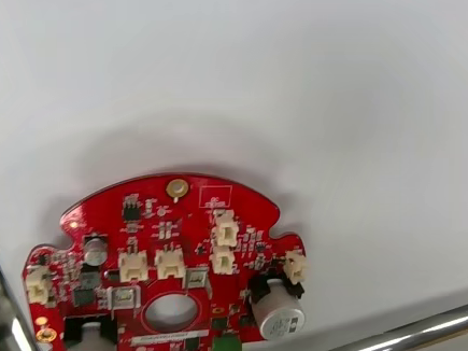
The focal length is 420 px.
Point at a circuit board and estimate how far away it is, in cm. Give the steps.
Pixel: (206, 250)
Edge pixels: (29, 305), (302, 247)
Size in the image = √((302 − 29)² + (305 − 247)²) = 279 px
Real size ≈ 9.0 cm
Depth = focal length × real size ÷ size in the image = 420 × 9.0 ÷ 279 = 13.5 cm
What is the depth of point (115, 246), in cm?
12.6
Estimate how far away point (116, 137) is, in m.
0.13
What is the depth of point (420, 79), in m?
0.14
